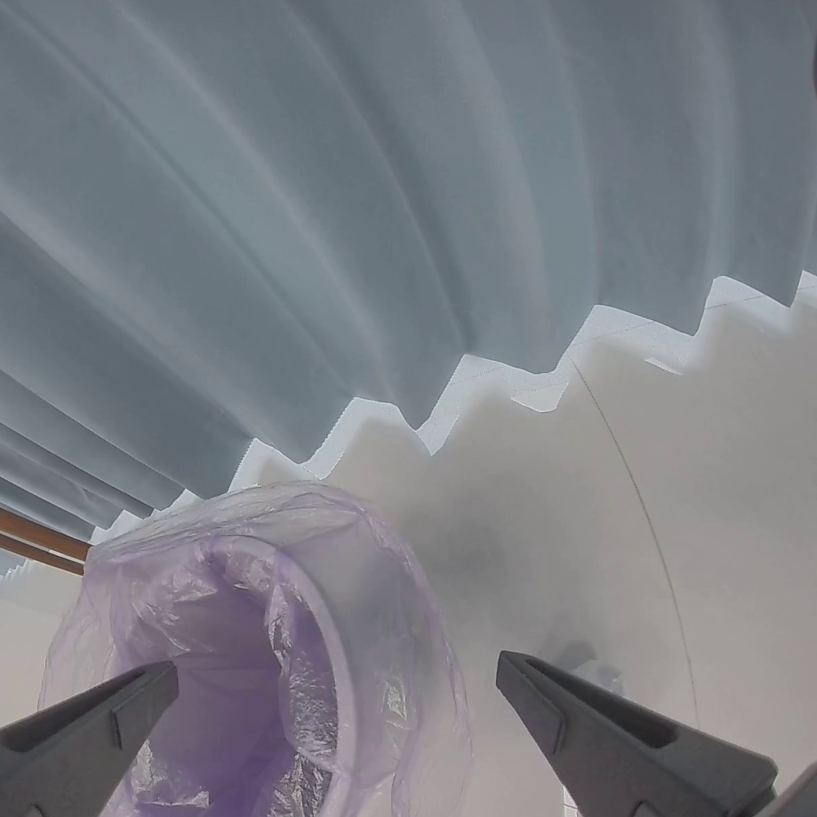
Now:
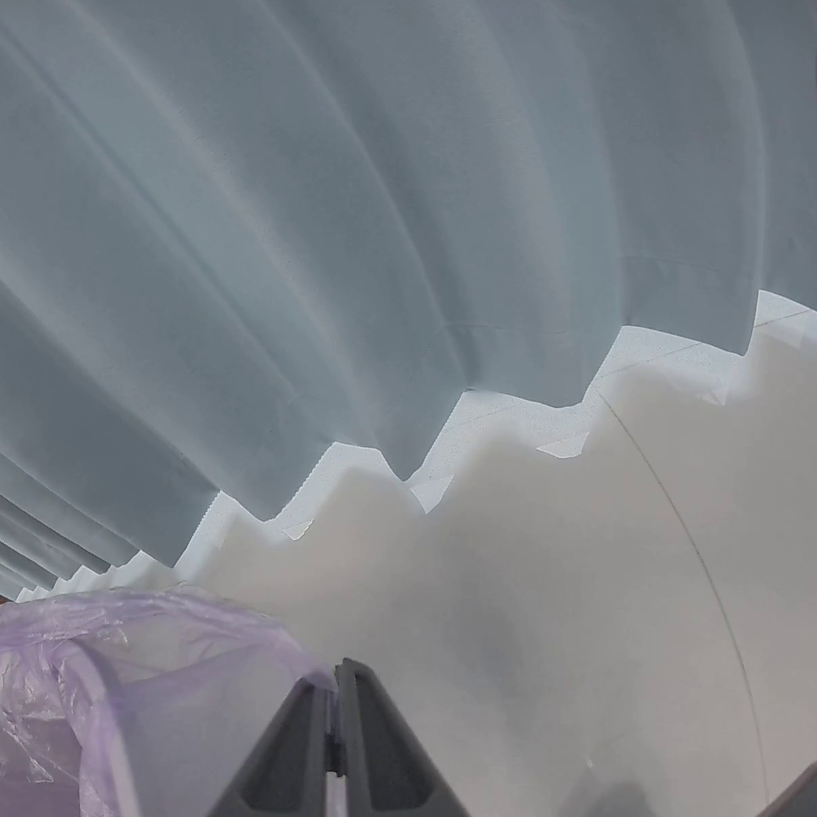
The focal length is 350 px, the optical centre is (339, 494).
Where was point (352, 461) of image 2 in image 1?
[371, 413]
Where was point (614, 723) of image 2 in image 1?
[569, 604]
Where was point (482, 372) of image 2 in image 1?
[478, 342]
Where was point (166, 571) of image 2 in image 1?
[206, 510]
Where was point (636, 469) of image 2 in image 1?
[595, 423]
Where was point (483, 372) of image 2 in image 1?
[478, 342]
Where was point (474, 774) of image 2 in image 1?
[471, 641]
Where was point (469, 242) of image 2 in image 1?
[470, 250]
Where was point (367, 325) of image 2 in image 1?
[392, 313]
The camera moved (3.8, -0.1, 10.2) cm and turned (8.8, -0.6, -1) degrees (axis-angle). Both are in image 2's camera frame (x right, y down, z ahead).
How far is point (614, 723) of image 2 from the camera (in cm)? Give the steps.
Same point in image 1: (569, 604)
Lens distortion: too large to triangulate
Depth by eye ≈ 18.0 cm
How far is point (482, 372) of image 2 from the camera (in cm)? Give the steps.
Same point in image 1: (478, 342)
Lens distortion: too large to triangulate
Depth by eye ≈ 34.1 cm
